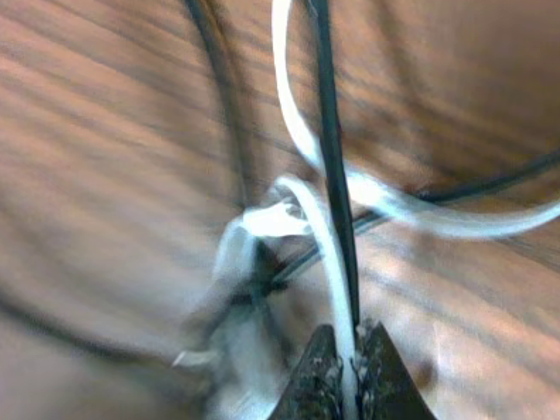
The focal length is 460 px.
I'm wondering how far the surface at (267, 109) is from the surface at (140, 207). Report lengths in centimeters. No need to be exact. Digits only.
6
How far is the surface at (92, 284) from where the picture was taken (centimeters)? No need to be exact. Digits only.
18
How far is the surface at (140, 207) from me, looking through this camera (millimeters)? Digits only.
172
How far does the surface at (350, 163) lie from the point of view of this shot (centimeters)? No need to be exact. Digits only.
15
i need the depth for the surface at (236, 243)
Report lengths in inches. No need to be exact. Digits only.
6
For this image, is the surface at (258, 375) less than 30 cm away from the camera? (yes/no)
Yes.
